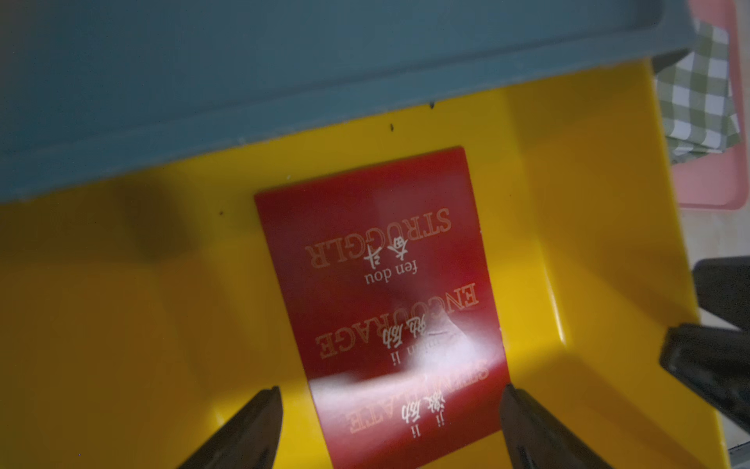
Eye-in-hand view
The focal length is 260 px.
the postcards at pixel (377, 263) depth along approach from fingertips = 45 millimeters.
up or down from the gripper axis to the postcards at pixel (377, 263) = Up.
